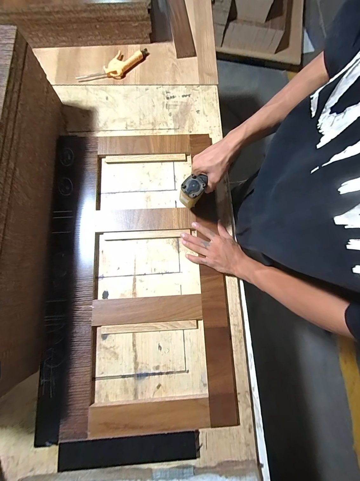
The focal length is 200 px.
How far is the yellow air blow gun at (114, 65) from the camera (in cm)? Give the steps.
Edges: (76, 79), (148, 52)
Physical span ≈ 24.8 cm
Apparent span = sqrt((148 - 76)^2 + (79 - 52)^2) = 77 px
Depth = focal length * physical span / apparent span = 200 * 24.8 / 77 = 64.4 cm
